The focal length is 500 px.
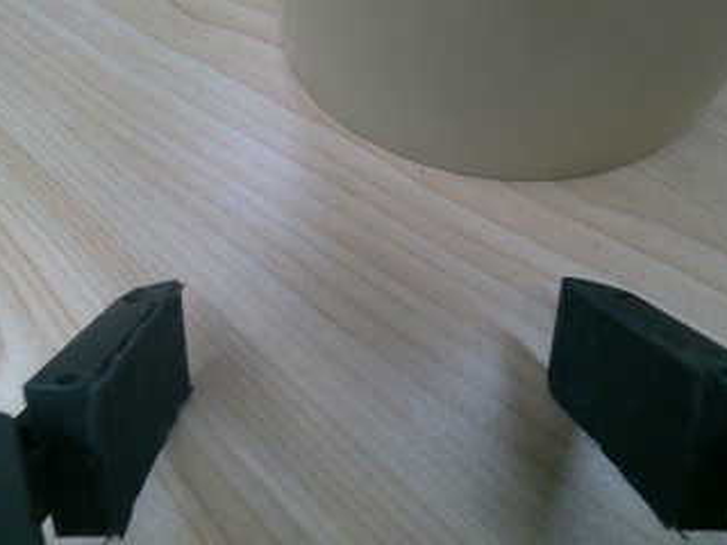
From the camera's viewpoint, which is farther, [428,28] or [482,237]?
[482,237]

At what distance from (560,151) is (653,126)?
0.077ft

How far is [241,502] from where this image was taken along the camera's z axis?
9.0cm

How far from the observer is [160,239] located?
0.12m

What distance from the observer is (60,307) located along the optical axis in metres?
0.11

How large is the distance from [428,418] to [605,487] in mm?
35

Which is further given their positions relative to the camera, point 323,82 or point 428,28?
point 323,82

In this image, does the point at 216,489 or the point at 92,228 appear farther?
the point at 92,228

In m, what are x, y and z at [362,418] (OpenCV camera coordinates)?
(0.000, 0.029, 0.099)

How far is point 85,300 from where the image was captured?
107 mm

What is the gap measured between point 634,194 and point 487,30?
64 millimetres

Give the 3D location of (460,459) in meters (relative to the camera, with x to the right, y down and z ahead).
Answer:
(0.018, 0.036, 0.096)

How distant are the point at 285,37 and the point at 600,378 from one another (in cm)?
12.5

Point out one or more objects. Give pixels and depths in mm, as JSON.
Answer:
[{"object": "cream container", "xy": [528, 78], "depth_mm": 104}]

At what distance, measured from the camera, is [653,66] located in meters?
0.10

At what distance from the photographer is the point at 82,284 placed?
109 mm

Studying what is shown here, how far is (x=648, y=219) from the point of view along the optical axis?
12.8 cm

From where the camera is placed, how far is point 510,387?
0.10 meters
